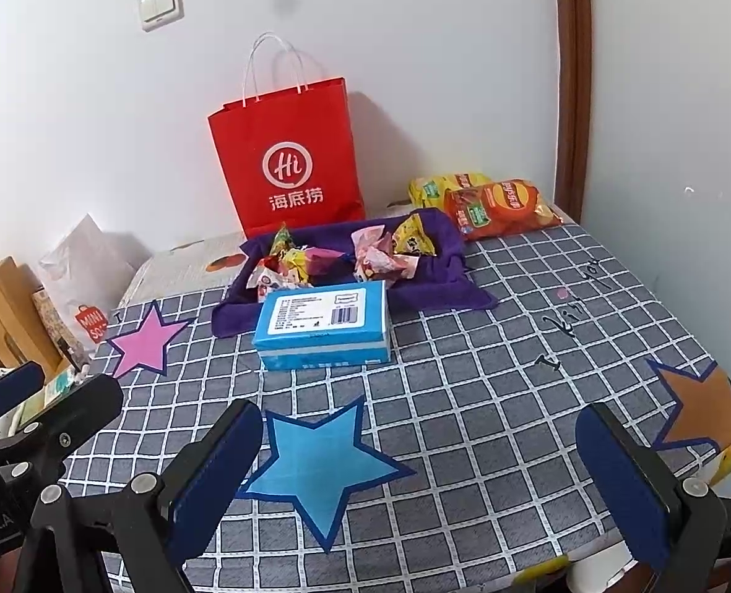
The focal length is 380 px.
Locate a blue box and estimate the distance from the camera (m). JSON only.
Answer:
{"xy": [323, 326], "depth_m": 0.425}

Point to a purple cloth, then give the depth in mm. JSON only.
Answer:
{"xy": [462, 296], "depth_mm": 483}

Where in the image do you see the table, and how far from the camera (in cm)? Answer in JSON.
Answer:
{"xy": [506, 370], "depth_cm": 39.8}

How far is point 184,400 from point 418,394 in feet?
0.971

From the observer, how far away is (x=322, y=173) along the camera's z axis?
61.7cm

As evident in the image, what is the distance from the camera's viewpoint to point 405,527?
283mm

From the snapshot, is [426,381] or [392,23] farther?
[392,23]

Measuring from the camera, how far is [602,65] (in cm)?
54.0

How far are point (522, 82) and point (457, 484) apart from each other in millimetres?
747

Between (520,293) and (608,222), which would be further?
(608,222)

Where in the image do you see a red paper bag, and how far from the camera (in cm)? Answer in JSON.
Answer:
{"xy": [288, 160], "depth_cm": 59.7}

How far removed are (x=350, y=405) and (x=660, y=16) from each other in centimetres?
74.1

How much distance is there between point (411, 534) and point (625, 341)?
336mm

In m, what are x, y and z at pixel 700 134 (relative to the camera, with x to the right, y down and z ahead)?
(0.486, -0.249, 0.363)

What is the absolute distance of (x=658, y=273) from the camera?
544 millimetres

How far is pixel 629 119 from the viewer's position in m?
0.522

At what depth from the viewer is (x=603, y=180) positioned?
66.1 cm

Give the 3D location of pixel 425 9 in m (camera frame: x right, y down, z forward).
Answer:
(0.090, -0.535, 0.556)

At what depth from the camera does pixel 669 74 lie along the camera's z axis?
0.380m

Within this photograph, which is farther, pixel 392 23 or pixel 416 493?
pixel 392 23

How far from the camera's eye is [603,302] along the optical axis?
444 millimetres
